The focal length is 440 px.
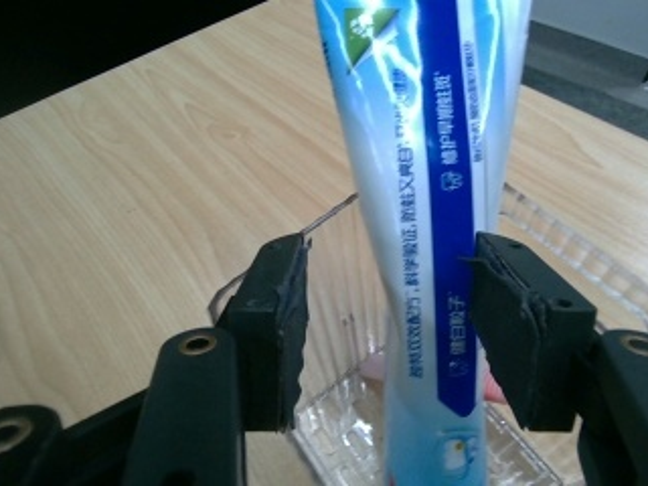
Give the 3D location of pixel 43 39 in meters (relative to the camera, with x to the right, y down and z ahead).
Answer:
(-0.326, -0.238, 0.531)

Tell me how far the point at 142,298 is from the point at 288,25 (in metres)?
0.314

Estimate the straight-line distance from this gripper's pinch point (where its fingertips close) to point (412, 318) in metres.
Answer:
0.015

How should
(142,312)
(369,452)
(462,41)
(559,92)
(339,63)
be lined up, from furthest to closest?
(559,92)
(142,312)
(369,452)
(339,63)
(462,41)

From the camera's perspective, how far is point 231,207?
0.959 ft

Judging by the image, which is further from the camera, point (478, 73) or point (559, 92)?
point (559, 92)

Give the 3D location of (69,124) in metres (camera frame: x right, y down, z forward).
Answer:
(-0.207, -0.097, 0.371)

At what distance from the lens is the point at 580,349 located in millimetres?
68

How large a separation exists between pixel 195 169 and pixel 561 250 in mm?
261

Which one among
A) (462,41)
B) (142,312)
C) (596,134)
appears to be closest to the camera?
(462,41)

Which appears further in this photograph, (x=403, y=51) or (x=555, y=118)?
(x=555, y=118)

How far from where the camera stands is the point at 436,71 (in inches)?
3.34

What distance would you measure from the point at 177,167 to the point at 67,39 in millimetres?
356

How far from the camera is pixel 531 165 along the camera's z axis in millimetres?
288

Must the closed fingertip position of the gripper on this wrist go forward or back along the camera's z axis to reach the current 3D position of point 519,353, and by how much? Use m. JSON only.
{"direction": "back", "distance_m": 0.038}

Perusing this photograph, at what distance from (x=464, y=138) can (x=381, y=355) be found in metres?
0.134

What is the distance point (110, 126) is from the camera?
36.2 cm

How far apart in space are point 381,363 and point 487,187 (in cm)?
13.0

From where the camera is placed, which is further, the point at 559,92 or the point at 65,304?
the point at 559,92

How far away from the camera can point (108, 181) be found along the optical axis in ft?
1.054

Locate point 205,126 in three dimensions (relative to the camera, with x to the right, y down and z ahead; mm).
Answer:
(-92, -91, 349)

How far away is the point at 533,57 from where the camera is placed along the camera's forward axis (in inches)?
54.32

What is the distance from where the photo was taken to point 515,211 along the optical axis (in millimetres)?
126

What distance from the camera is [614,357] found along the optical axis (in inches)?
2.38

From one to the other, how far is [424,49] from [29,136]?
1.256 feet

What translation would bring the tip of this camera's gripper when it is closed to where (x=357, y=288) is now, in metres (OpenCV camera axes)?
(-0.003, 0.011, 0.055)

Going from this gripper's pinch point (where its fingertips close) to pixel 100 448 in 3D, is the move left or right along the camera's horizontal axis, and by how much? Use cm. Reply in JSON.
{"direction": "left", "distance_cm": 4.7}
